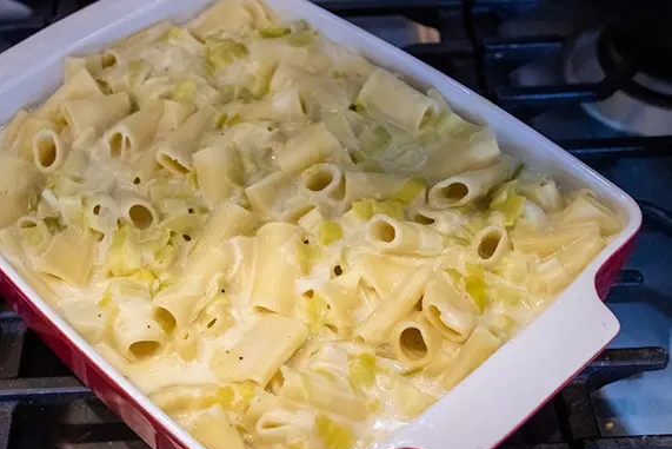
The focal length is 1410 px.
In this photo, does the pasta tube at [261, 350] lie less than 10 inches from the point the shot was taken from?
Nope

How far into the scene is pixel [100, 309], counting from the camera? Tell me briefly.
Close to 26.5 inches.

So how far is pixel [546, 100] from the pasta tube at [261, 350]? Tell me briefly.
Straight line: 10.3 inches.

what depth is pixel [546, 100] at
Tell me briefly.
Approximately 31.6 inches.

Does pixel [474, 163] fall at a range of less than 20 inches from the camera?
Nope

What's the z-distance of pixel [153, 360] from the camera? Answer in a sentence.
I'd estimate 26.0 inches.

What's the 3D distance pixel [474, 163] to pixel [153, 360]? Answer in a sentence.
I'd say 7.4 inches.

